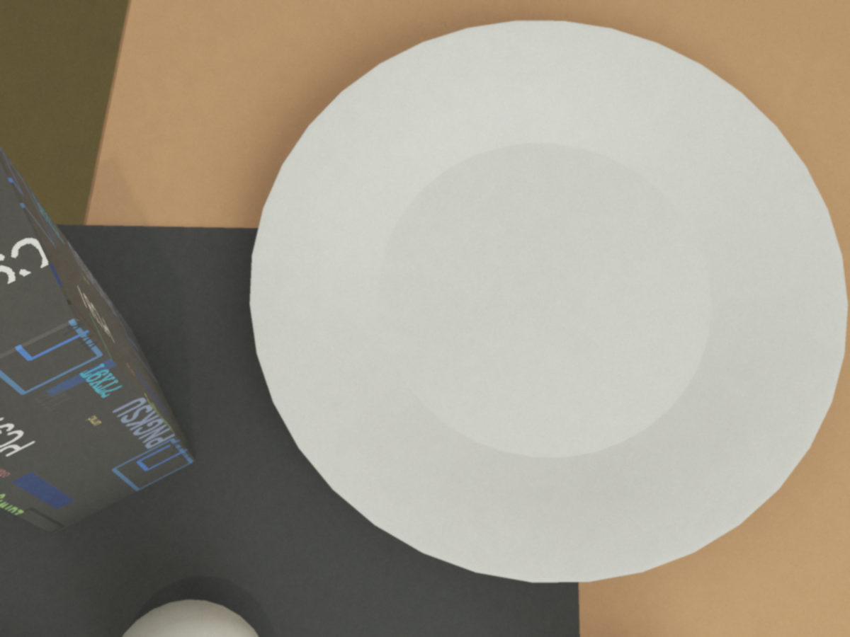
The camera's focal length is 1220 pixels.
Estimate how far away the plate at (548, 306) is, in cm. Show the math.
Actual size ≈ 26.3 cm
Endpoints: (548, 21), (548, 581)
Apparent size = 581 - 21 = 560 px
Distance = focal length × actual size / apparent size = 1220 × 26.3 / 560 = 57.3 cm
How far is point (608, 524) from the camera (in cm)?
51.5
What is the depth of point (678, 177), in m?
0.575
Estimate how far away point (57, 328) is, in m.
0.348
